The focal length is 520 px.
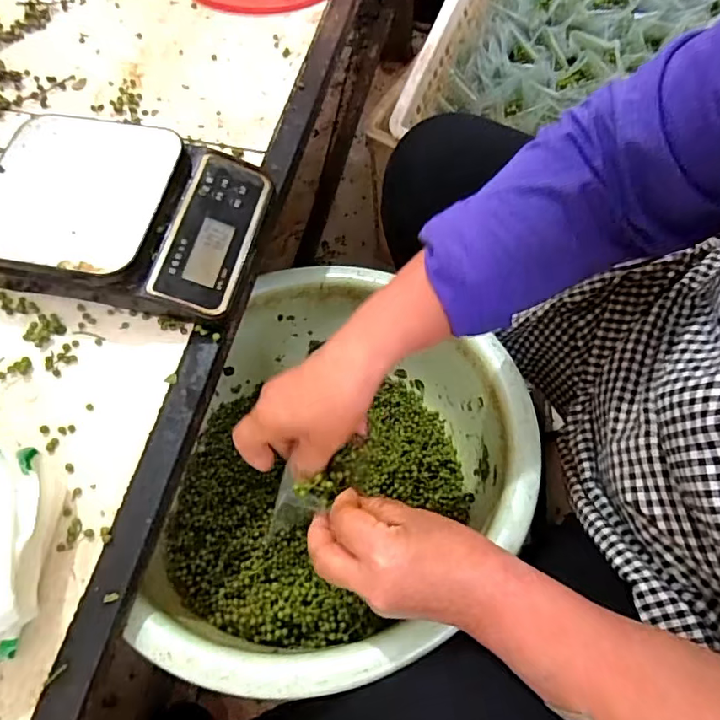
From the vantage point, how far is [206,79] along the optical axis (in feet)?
1.760

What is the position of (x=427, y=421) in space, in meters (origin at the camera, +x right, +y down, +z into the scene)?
(0.077, 0.069, 0.585)

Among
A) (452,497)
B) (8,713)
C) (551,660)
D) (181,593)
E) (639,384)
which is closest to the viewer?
(551,660)

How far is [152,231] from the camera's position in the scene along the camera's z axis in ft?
1.362

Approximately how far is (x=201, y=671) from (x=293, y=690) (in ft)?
0.205

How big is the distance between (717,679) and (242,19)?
69.2 centimetres

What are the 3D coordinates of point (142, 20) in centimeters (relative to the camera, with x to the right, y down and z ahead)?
(-23.9, -37.4, 57.6)

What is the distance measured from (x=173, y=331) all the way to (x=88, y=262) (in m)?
0.078

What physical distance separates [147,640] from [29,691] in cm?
6.8

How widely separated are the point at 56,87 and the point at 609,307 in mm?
587

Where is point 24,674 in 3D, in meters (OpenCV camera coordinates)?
(-0.209, 0.196, 0.336)

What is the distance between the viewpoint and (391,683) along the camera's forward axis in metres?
0.337

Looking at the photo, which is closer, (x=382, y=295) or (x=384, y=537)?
(x=384, y=537)

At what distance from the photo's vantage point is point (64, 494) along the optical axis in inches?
14.82

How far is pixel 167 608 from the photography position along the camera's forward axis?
393 mm

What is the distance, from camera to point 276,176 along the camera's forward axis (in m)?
0.481

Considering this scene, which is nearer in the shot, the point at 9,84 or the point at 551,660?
the point at 551,660

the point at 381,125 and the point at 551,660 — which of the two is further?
the point at 381,125

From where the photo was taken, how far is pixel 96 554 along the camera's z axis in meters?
0.360

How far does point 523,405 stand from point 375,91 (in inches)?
38.20

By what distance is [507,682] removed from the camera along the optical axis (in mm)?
320

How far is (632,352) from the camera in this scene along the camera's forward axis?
414mm

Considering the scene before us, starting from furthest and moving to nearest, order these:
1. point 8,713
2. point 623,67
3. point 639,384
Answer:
1. point 623,67
2. point 639,384
3. point 8,713
